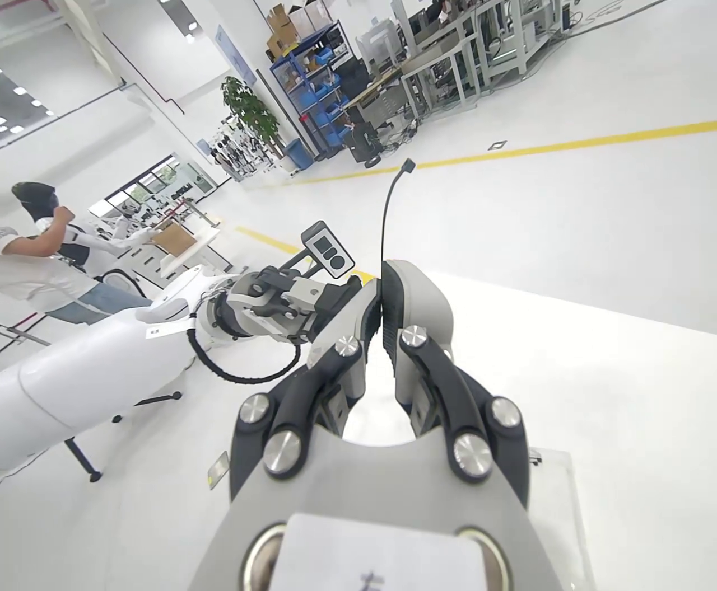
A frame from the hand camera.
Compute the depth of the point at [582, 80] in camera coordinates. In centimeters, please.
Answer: 222.9 cm
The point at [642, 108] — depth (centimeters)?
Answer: 162.9 cm
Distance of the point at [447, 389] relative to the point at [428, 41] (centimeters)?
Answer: 440.4 cm
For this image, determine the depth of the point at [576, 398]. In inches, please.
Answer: 11.8 in
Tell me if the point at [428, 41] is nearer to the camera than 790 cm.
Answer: yes
